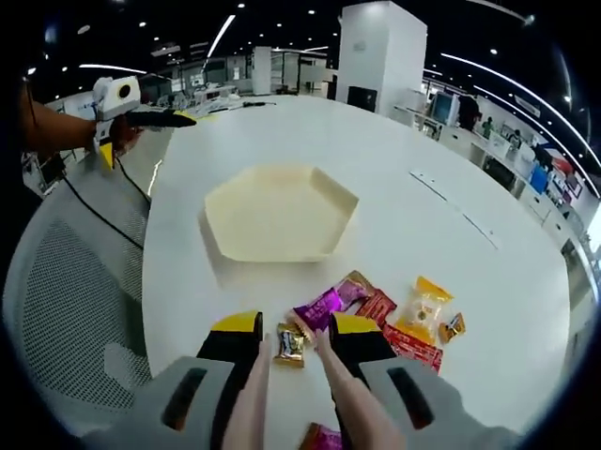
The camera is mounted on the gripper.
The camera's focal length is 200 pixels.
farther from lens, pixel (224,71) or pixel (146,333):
pixel (224,71)
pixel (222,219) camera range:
0.27 m
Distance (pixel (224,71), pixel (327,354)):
6.89 m
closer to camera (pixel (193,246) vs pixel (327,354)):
pixel (327,354)
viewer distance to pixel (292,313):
0.18 m
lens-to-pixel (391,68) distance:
1.87 m
